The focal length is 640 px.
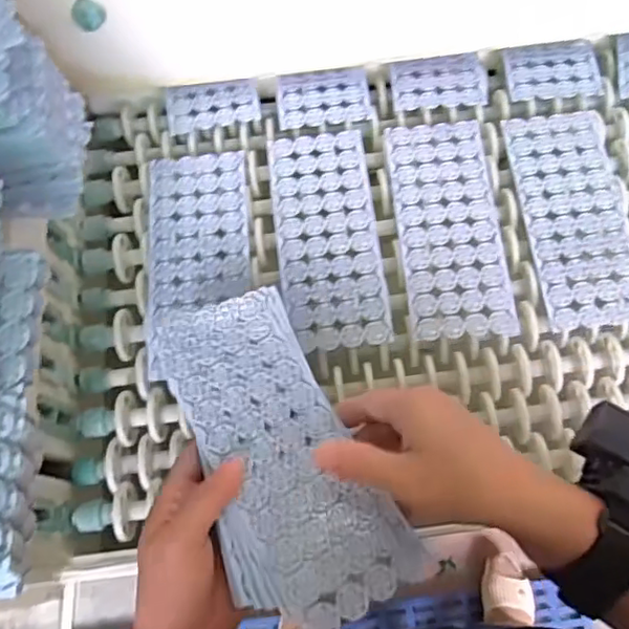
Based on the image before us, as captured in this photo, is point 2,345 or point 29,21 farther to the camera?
point 29,21

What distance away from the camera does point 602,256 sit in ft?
1.687

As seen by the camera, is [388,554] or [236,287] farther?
[236,287]

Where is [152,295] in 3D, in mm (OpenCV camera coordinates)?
(-132, -16, 526)

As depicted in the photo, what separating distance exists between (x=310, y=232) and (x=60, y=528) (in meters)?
0.294

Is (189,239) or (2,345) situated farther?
(189,239)

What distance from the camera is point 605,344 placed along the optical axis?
506 mm

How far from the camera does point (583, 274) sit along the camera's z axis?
51.1cm

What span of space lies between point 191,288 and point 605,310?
1.094 ft

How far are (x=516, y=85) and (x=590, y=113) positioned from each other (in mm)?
72

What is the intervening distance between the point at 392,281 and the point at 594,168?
20.2 cm

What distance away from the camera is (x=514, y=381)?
1.647ft

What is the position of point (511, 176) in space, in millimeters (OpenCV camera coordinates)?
(171, -120, 545)

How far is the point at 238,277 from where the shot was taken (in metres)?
0.525

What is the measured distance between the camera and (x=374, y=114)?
22.68 inches

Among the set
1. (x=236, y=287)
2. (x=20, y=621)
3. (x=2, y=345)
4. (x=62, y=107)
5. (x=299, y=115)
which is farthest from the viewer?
(x=20, y=621)

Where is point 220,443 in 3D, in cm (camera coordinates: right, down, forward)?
(-5.9, 8.1, 40.7)

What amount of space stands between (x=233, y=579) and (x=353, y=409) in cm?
12.0

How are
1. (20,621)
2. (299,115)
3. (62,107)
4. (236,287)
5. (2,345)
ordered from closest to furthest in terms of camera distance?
1. (2,345)
2. (62,107)
3. (236,287)
4. (299,115)
5. (20,621)

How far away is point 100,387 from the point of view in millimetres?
527

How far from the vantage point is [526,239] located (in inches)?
20.71

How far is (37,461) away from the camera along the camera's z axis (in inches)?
14.23

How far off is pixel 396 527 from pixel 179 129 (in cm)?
40.1
